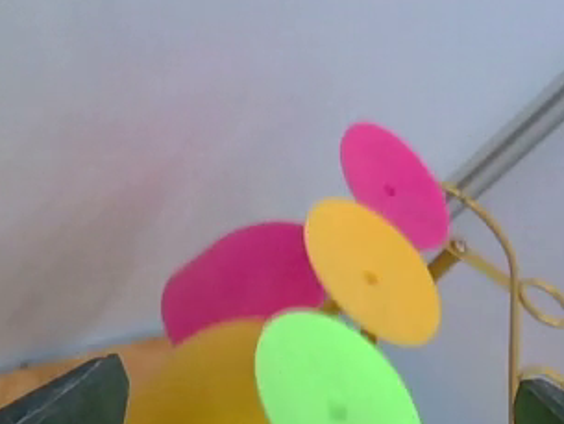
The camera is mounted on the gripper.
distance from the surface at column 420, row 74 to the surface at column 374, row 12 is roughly 11.2cm
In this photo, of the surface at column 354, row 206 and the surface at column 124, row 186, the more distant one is the surface at column 124, row 186.
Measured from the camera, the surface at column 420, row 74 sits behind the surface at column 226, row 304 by 12.9cm.
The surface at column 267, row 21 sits 39.2cm from the camera.
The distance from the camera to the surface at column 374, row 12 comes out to 43.9cm.
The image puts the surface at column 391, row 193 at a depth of 36.1cm.
